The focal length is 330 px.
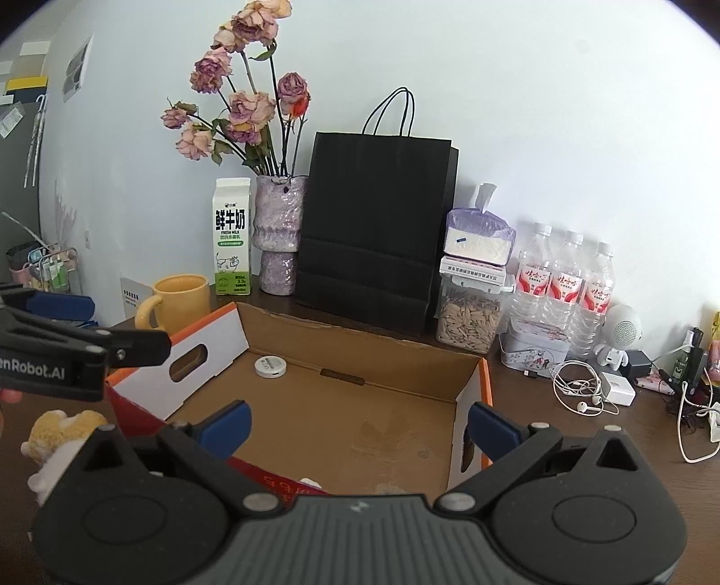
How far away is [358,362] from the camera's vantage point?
1.340 feet

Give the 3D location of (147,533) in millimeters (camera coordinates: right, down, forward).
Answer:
(-36, 35, 40)

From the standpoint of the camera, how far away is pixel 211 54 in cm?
37.1

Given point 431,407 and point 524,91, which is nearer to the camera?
point 431,407

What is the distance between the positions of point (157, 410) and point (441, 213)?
453 millimetres

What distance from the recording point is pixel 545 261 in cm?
50.3

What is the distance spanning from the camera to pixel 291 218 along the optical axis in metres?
0.593

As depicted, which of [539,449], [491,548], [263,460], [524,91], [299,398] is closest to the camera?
[491,548]

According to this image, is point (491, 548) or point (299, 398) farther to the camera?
point (299, 398)

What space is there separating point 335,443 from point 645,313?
60.9 centimetres

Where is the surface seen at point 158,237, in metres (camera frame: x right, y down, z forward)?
(-0.665, -0.288, 0.933)

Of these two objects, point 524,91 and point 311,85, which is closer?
point 524,91

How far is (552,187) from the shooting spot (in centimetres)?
48.0

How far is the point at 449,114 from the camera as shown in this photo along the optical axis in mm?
506

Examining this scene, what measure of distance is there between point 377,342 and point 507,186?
37.9 cm

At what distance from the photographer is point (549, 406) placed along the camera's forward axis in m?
0.400

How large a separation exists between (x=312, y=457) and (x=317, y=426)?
4.4cm

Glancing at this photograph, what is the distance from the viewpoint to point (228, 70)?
41.2 cm

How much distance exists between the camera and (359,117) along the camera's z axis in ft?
1.871

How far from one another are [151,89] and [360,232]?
967mm

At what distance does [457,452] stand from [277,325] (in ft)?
0.873

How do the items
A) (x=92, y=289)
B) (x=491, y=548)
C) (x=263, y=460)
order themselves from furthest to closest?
(x=92, y=289) → (x=263, y=460) → (x=491, y=548)

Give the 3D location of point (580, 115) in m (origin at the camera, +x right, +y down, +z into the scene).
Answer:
(0.389, -0.370, 0.406)
